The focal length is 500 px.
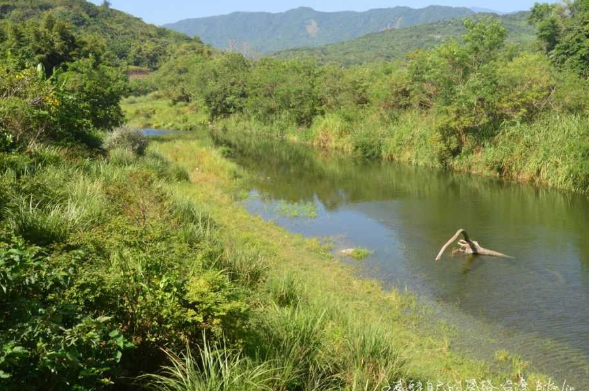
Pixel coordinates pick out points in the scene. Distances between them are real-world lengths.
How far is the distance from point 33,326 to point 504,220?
1551 centimetres

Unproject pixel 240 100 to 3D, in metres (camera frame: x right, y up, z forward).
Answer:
(-5.55, 9.76, 51.35)

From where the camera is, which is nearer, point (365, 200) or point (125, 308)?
point (125, 308)

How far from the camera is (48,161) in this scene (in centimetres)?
1254

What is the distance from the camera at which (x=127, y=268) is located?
609cm

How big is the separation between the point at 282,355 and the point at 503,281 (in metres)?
7.19

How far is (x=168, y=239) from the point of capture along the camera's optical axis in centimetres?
814

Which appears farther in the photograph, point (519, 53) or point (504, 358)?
point (519, 53)

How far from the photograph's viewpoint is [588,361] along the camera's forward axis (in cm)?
789

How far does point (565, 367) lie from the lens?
304 inches

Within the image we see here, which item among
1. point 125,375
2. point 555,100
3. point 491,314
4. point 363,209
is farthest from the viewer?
point 555,100

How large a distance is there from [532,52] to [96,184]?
1703 inches

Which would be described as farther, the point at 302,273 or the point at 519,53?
the point at 519,53

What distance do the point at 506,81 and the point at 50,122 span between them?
20.0 m

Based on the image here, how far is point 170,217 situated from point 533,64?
67.3 ft

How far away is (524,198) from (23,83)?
1758cm

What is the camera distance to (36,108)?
1422 cm

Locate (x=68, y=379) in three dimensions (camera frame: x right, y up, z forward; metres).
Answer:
(-1.59, -1.29, 3.54)

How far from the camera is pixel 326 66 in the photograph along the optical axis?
46.0 meters

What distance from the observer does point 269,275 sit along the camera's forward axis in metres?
9.29

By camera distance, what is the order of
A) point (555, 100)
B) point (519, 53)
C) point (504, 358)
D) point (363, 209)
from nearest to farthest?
point (504, 358) < point (363, 209) < point (555, 100) < point (519, 53)

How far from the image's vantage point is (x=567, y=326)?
9.03m

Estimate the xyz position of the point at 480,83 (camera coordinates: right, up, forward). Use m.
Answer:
(8.85, 5.33, 24.07)
